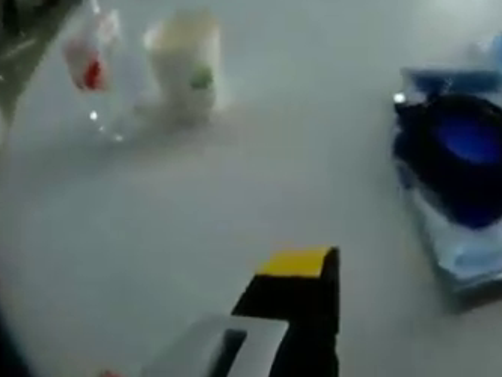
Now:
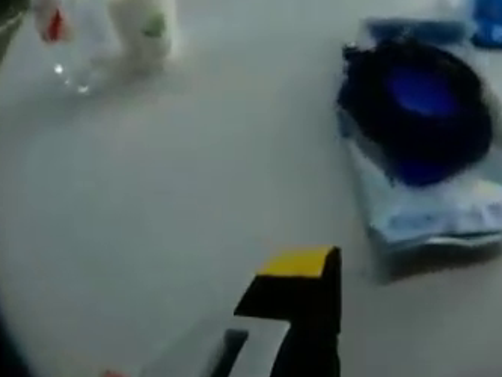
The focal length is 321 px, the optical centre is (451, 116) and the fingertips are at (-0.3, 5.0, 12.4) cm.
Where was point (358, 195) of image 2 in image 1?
[424, 240]
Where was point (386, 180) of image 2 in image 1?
[447, 224]
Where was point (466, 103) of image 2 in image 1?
out of view
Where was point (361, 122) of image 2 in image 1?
[419, 173]
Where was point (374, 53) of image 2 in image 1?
[427, 107]
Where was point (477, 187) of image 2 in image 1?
out of view
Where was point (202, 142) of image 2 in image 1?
[261, 195]
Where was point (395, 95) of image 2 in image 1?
[448, 146]
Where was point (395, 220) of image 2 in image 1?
[461, 260]
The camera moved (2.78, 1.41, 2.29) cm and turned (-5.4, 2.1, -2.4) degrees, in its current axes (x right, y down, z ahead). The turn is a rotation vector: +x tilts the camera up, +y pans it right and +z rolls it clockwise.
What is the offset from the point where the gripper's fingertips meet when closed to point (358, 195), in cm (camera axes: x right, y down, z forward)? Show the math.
In image 1: (424, 240)
Lens distortion: small
Corrected for the turn = (424, 240) rotated by (5.4, -2.1, 2.4) degrees = (409, 205)
Shift in x = 409 - 358 = 51 px
Pixels from centre = 409 - 451 = -42 px
Depth = (focal length * move right - pixels from centre * move ahead) / shift = (321 * 2.78 - (-42) * 2.29) / 51 = (892.38 - (-96.18)) / 51 = 988.56 / 51 = 19.4 cm
Right of the camera: about -5.9 cm
Down from the camera: about 5.0 cm
From the fingertips = (right, down, depth) - fingertips = (-5.9, 5.0, 19.4) - (-0.3, 5.0, 12.4) = (-5.6, 0.0, 7.0) cm
Between the fingers? no
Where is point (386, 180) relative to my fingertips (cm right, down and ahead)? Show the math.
In image 1: (447, 224)
Lens distortion: small
Corrected for the turn = (447, 224) rotated by (5.4, -2.1, 2.4) degrees = (432, 191)
Shift in x = 432 - 386 = 46 px
Pixels from centre = 432 - 451 = -19 px
Depth = (focal length * move right - pixels from centre * move ahead) / shift = (321 * 2.78 - (-19) * 2.29) / 46 = (892.38 - (-43.51)) / 46 = 935.89 / 46 = 20.3 cm
Right of the camera: about -4.2 cm
Down from the camera: about 4.2 cm
From the fingertips = (right, down, depth) - fingertips = (-4.2, 4.2, 20.3) - (-0.3, 5.0, 12.4) = (-3.9, -0.8, 7.9) cm
Between the fingers? no
